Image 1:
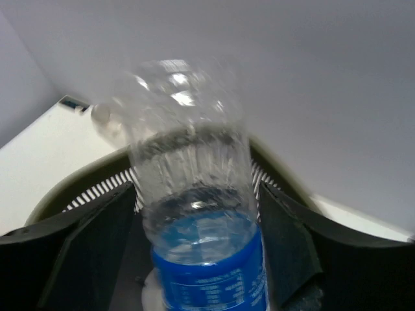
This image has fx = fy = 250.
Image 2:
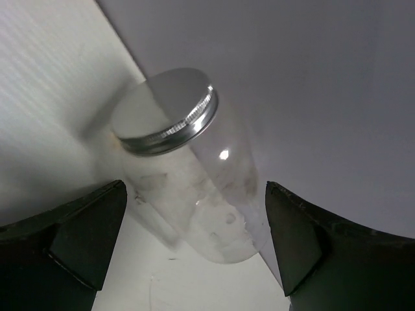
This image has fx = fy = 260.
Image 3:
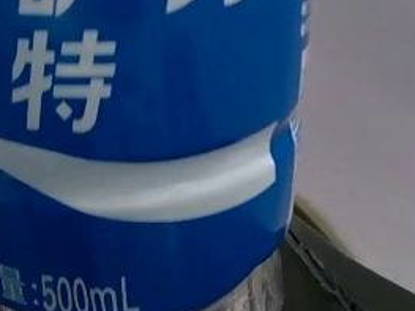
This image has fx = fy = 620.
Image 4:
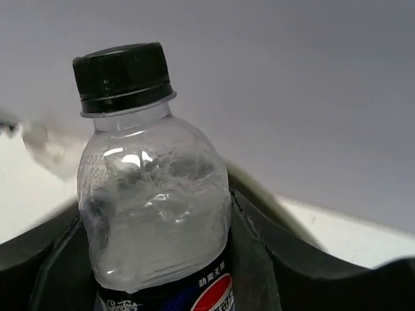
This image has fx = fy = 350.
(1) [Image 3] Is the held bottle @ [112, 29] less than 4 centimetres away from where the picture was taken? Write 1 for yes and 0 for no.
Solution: 0
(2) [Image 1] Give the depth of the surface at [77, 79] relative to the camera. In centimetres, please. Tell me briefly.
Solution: 69.8 centimetres.
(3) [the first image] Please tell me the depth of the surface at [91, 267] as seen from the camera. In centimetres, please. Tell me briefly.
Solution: Somewhere near 9.1 centimetres.
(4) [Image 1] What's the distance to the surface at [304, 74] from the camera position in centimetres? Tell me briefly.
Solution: Its depth is about 36.8 centimetres.
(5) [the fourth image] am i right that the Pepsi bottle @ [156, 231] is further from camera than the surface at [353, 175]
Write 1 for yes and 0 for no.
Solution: 0
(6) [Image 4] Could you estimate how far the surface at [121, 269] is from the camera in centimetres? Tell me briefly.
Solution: 10.3 centimetres.
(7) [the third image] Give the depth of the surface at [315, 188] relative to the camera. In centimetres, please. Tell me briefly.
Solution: It's about 56.6 centimetres away.
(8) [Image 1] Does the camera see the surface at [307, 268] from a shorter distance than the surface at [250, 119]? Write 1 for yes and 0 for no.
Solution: 1
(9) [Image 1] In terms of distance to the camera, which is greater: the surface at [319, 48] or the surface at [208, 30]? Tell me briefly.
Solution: Farther: the surface at [208, 30]
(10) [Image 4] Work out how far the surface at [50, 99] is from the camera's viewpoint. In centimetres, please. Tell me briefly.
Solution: Somewhere near 64.0 centimetres.
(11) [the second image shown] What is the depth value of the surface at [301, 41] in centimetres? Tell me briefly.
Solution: Somewhere near 11.2 centimetres.
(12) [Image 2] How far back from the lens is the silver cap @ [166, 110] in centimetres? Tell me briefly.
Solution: Maybe 10.9 centimetres.
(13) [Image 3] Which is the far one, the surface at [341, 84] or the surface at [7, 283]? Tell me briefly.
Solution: Probably the surface at [341, 84].
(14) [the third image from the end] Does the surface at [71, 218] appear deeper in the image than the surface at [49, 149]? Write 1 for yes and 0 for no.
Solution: 0
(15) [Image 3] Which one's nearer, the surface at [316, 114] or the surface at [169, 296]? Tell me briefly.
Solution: That would be the surface at [169, 296].
